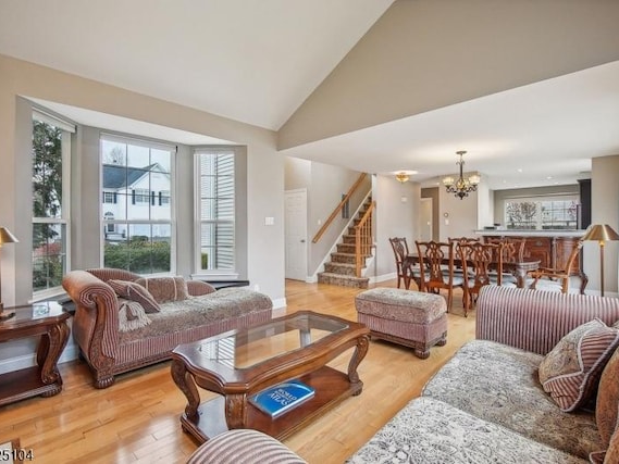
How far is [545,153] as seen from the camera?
16.2 ft

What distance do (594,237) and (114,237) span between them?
509 cm

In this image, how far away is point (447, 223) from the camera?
25.5ft

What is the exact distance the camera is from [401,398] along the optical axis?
2.27 meters

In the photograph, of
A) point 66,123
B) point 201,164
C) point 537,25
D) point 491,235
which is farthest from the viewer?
point 491,235

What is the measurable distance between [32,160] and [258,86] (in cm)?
236

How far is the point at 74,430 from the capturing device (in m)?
2.00

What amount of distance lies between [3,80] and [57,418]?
8.75ft

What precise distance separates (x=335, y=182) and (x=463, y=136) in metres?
3.93

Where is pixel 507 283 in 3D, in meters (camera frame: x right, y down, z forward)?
(2.72, 0.70, 4.36)

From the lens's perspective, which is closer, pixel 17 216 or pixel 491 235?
pixel 17 216

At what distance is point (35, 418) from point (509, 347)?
3.05 m

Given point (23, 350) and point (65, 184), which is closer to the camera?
point (23, 350)

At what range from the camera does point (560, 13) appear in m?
2.39

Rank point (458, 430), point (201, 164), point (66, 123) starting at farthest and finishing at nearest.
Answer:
1. point (201, 164)
2. point (66, 123)
3. point (458, 430)

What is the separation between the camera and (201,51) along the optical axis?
10.9ft

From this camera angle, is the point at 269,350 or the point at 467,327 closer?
the point at 269,350

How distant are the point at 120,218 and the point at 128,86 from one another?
4.94 ft

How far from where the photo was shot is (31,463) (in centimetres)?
173

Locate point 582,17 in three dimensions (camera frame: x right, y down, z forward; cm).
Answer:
(200, -157, 230)

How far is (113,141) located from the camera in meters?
3.94

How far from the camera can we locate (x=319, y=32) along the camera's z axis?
349 centimetres

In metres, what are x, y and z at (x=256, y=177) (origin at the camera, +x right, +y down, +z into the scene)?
(-0.74, -0.76, 4.62)
